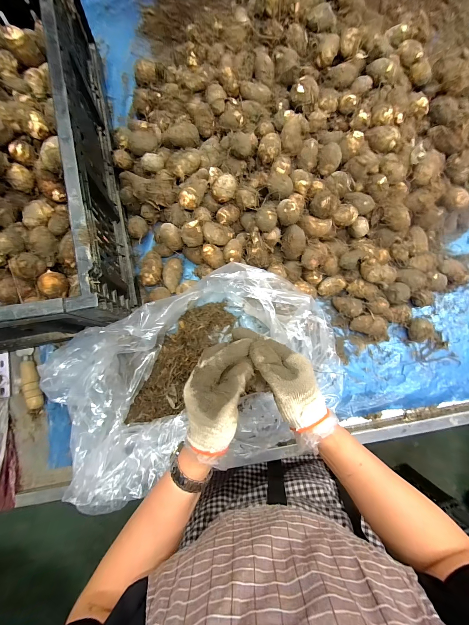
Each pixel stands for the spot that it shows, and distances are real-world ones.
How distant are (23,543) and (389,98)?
7.025 feet

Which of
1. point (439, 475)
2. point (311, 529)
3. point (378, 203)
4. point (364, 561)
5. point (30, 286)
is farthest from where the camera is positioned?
point (439, 475)

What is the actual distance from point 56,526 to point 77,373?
1.490 m

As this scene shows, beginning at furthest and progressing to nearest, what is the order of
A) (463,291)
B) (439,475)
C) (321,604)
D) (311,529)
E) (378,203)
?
(439,475)
(463,291)
(378,203)
(311,529)
(321,604)

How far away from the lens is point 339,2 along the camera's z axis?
1.700 feet

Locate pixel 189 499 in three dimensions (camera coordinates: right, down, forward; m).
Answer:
(-0.055, 0.228, 0.301)

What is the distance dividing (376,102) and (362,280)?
0.334 meters

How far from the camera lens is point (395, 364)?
470mm

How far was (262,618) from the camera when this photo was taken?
0.189m

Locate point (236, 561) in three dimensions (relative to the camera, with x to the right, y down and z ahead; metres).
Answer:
(0.001, 0.232, 0.230)

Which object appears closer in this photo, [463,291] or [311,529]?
[311,529]

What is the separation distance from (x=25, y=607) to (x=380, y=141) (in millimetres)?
2401

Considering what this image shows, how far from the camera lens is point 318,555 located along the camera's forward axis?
0.234 meters

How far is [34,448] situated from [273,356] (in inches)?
19.53

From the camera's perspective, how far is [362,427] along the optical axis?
1.497 feet

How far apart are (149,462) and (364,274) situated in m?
0.480

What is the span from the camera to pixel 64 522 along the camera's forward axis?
1281 mm

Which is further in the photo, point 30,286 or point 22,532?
point 22,532

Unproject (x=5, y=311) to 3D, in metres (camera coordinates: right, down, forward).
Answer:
(-0.232, -0.001, 0.251)

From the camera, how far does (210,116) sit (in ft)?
1.504

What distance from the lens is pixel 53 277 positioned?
376 mm

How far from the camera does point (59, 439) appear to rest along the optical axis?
0.465 m

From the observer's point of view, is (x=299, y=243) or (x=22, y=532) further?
(x=22, y=532)
